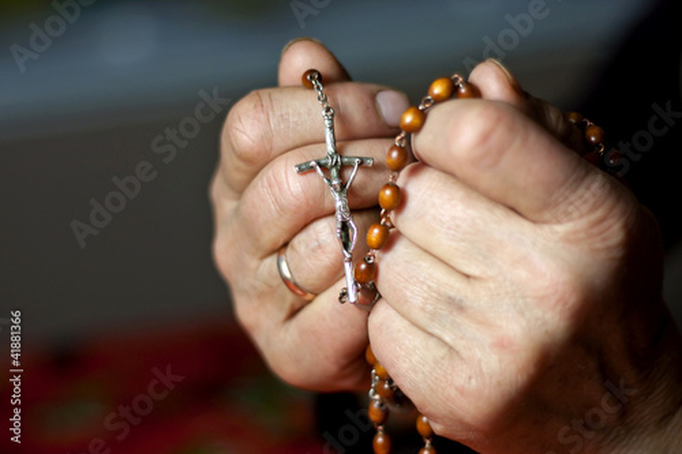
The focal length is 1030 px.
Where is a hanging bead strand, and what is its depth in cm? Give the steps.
Location: (379, 240)
Edge pixels: (377, 453), (437, 79)
Span in pixels = sqrt((437 - 377)^2 + (453 - 79)^2) = 379 px
Physical span ≈ 8.6 cm
Distance = focal length * physical span / span in pixels = 1030 * 8.6 / 379 = 23.4 cm
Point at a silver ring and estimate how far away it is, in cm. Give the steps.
Location: (289, 277)
Edge pixels: (277, 252), (306, 300)
Span in pixels = sqrt((306 - 277)^2 + (300 - 252)^2) = 56 px
Physical span ≈ 1.4 cm
Distance = focal length * physical span / span in pixels = 1030 * 1.4 / 56 = 25.8 cm
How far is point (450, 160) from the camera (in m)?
0.22
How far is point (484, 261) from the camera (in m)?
0.22
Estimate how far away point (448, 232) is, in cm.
22.3
